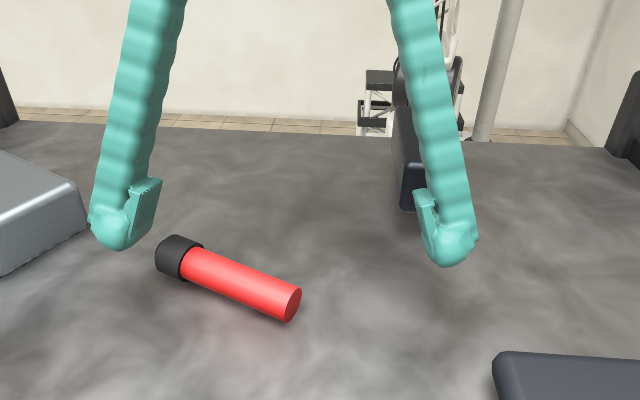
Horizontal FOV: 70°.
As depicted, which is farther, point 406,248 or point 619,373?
point 406,248

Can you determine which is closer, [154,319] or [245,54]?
[154,319]

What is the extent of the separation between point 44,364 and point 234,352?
12.1 cm

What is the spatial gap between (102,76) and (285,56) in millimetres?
1158

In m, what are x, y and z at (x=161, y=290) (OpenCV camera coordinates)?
(-0.122, 0.069, 0.350)

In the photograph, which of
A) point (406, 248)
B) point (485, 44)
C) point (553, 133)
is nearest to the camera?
point (406, 248)

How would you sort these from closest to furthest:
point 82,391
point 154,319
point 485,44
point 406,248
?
point 82,391 < point 154,319 < point 406,248 < point 485,44

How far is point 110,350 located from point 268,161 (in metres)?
0.275

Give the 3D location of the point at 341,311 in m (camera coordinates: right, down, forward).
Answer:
(0.016, 0.082, 0.335)

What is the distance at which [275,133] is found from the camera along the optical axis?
0.584 meters

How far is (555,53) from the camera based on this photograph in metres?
2.563

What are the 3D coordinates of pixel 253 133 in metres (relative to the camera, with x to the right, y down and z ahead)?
(-0.085, -0.085, 0.583)

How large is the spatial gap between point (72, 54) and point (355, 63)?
5.618 ft

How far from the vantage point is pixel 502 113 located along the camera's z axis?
2777 mm

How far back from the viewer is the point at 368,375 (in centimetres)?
29.1

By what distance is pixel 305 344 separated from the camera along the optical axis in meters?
0.310

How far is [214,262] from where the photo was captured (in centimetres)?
33.6

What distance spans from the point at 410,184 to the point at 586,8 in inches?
104.16

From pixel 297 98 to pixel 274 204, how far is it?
2452 millimetres

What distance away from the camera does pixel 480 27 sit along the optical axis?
99.01 inches

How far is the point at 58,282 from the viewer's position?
355mm

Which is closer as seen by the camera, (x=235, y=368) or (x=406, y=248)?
(x=235, y=368)

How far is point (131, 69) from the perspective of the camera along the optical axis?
26.6 cm
